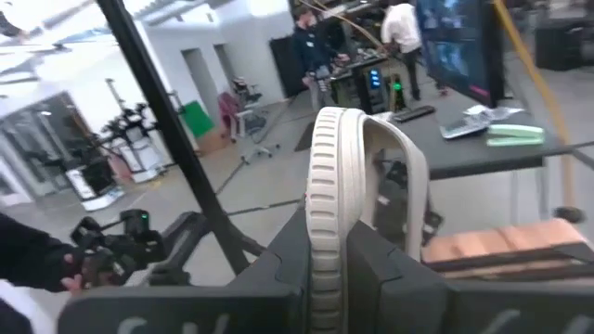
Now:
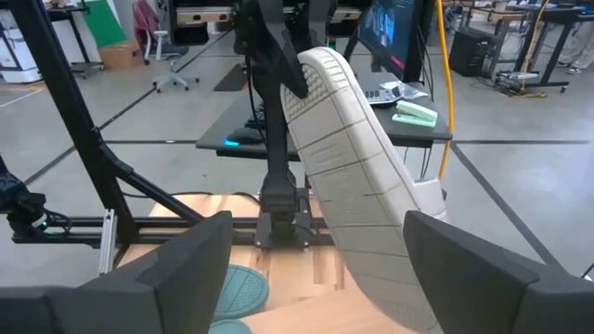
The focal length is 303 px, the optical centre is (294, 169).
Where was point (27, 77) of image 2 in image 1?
[149, 175]
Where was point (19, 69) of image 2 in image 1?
[144, 170]
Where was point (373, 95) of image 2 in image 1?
[460, 125]
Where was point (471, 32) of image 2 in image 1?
[554, 23]
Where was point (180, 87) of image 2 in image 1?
[264, 156]
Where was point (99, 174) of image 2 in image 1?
[231, 250]
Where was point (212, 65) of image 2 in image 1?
[287, 129]
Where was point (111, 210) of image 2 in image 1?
hidden
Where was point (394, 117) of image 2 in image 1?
[490, 142]
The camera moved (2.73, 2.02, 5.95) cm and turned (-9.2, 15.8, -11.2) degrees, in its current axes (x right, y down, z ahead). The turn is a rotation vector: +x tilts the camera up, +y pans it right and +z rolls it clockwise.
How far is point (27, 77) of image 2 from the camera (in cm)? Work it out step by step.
Same point in image 1: (149, 175)
Lens distortion: small
With the camera's turn undone = (149, 175) rotated by (9.2, -15.8, 11.2) degrees = (30, 78)
Parallax in x = 30 - 27 = 3 px, too small to triangulate
Depth ≈ 446.5 cm
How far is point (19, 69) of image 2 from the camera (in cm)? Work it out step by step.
Same point in image 1: (144, 170)
Lens distortion: small
With the camera's turn undone = (144, 170) rotated by (9.2, -15.8, 11.2) degrees = (24, 70)
Parallax in x = 24 - 19 = 5 px, too small to triangulate
Depth ≈ 440.4 cm
